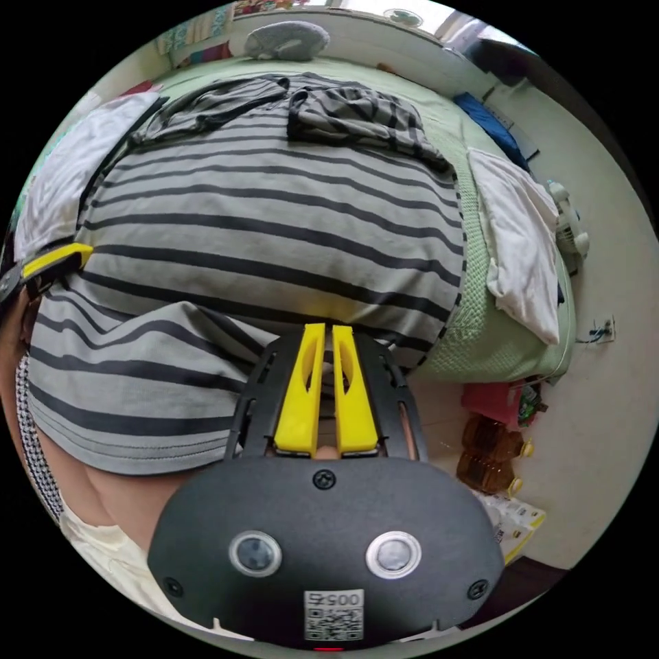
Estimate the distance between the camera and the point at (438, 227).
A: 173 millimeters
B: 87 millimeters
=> A
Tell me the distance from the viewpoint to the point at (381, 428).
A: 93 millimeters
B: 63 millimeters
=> B
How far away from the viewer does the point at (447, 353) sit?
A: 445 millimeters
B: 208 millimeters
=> B
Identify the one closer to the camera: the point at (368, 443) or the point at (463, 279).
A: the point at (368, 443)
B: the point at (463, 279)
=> A
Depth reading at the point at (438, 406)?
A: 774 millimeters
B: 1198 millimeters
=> A
